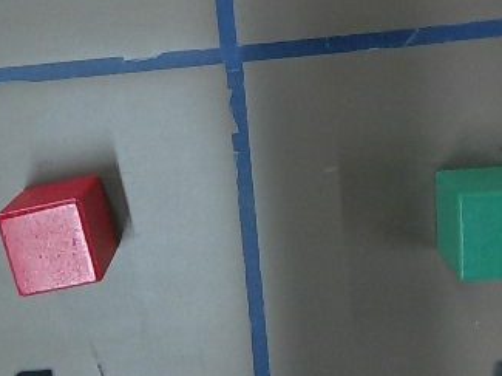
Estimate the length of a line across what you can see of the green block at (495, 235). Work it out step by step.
True size ~ 6.3 cm
Endpoints: (492, 167), (497, 278)
Size in the image = sqrt((497 - 492)**2 + (278 - 167)**2) = 111 px
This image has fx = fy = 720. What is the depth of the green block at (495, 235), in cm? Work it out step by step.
Depth = focal length * true size / size in the image = 720 * 6.3 / 111 = 40.9 cm
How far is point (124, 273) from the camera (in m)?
0.447
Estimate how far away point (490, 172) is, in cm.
41.0
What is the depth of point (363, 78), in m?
0.415
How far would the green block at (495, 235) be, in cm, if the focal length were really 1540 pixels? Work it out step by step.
Depth = focal length * true size / size in the image = 1540 * 6.3 / 111 = 87.4 cm
